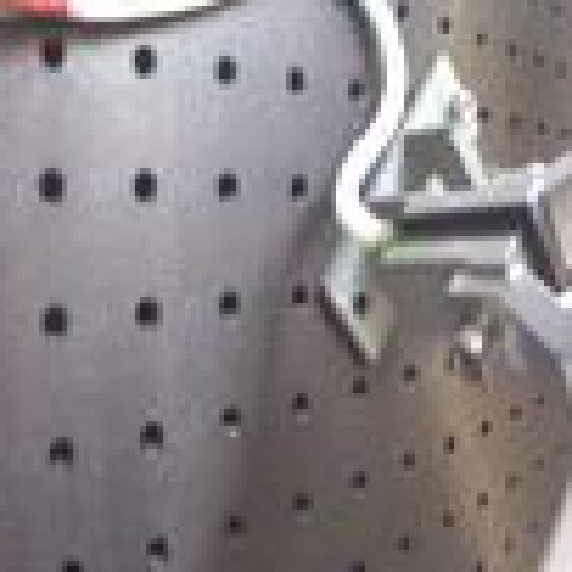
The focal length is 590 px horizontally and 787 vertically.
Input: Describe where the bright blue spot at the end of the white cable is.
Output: The spot is green, not blue.
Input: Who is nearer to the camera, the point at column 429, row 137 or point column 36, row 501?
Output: point column 36, row 501
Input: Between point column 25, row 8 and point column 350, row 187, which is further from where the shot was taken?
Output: point column 350, row 187
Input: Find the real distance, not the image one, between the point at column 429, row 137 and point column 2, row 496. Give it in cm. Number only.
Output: 14.9
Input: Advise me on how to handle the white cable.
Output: Move it gently and avoid pulling on the end where it meets the grey metal part.
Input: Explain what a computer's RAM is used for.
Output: RAM temporarily holds the data and programs that the computer is actively using.
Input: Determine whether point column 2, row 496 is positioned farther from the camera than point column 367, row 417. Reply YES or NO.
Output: NO
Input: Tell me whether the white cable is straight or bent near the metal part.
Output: It is bent, curving down towards the grey metal part.
